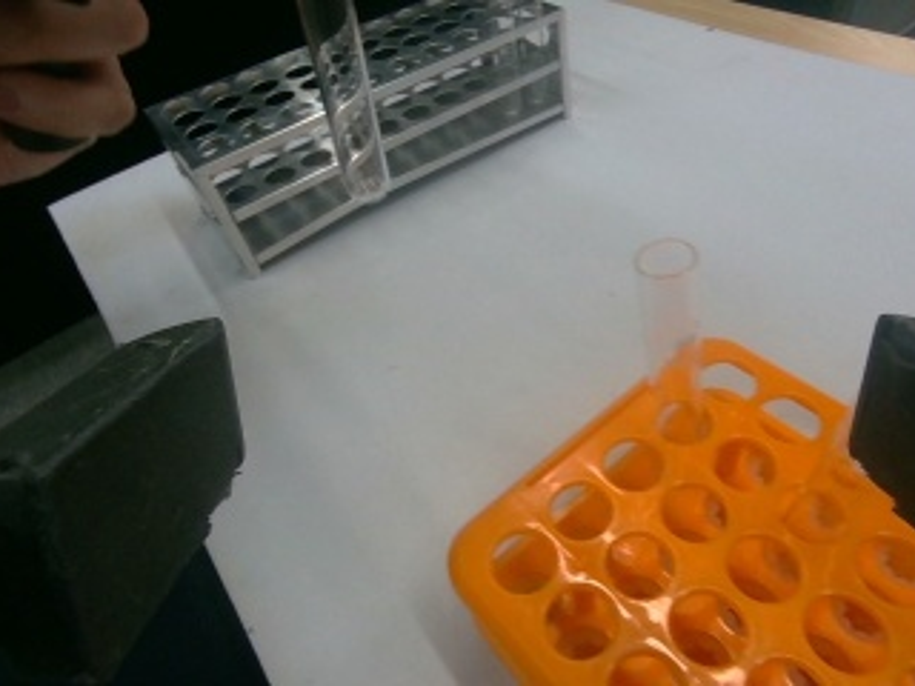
Which thirds line would the orange rack seen at (696,553) have to cross the centre of the frame to reach: left or right?

left

To move the orange rack seen at (696,553) farther from the frame's centre, would a left or right pan of the camera help?

left

